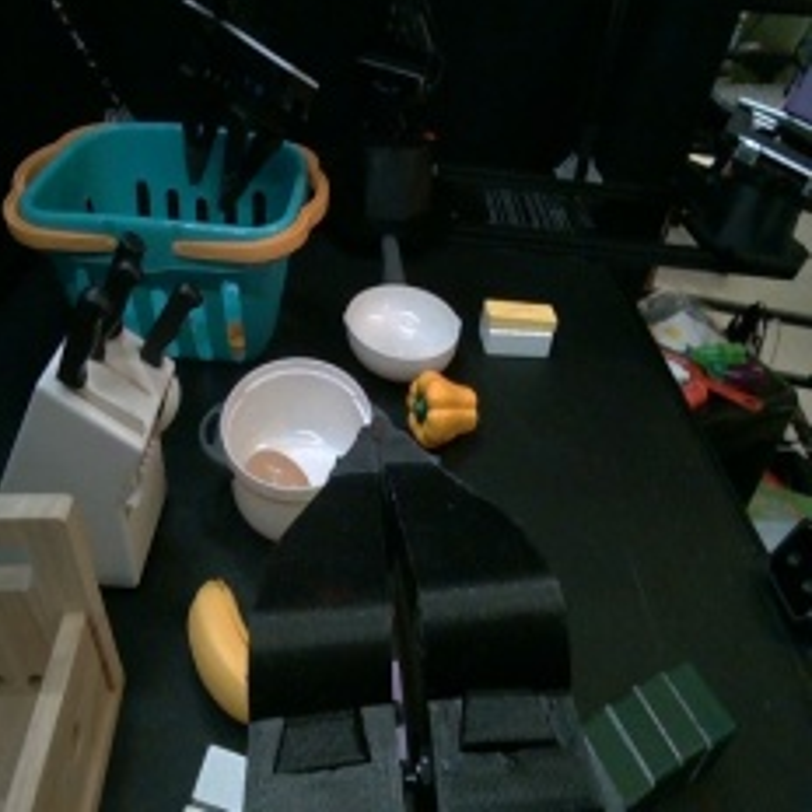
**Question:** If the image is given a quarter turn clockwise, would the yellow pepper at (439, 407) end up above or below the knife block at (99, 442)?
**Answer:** below

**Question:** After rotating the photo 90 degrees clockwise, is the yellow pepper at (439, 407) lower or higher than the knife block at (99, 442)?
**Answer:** lower

